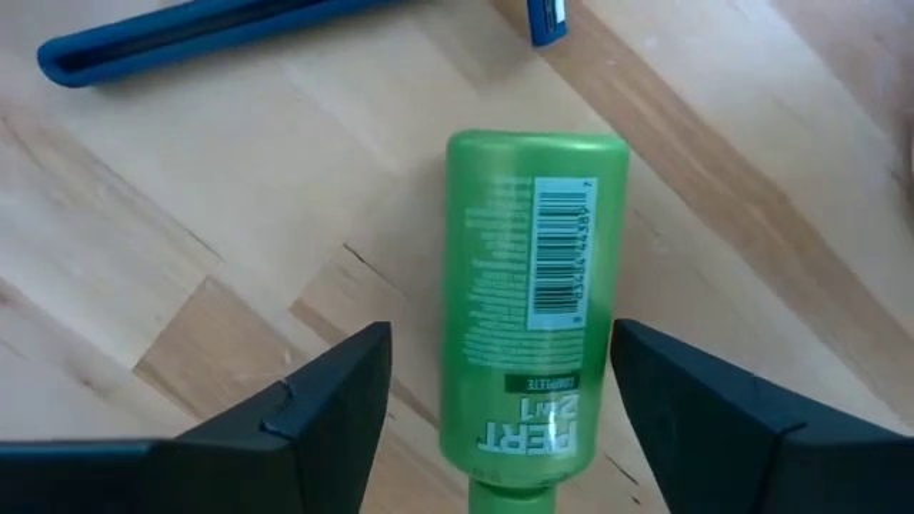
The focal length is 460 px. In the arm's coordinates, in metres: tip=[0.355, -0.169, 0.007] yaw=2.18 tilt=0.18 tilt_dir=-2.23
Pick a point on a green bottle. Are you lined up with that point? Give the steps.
Green bottle: at (534, 183)
Going straight down, the gripper lands at: (510, 335)
Error right in the picture ≈ 0.003 m
Error up in the picture ≈ 0.036 m
Picture right, in the arm's axes = (cos(yaw), sin(yaw)) = (cos(2.18), sin(2.18)) = (-0.572, 0.820)
Picture up, in the arm's axes = (-sin(yaw), cos(yaw)) = (-0.820, -0.572)
Move = error right × picture right + error up × picture up = 0.003 × (-0.572, 0.820) + 0.036 × (-0.820, -0.572) = (-0.031, -0.018) m
Goal = tip + move = (0.355, -0.169) + (-0.031, -0.018) = (0.324, -0.187) m
Distance to move = √((-0.031)² + (-0.018)²) = 0.036 m
Lined up (within 0.02 m)? 0.036 ≥ 0.02, so no
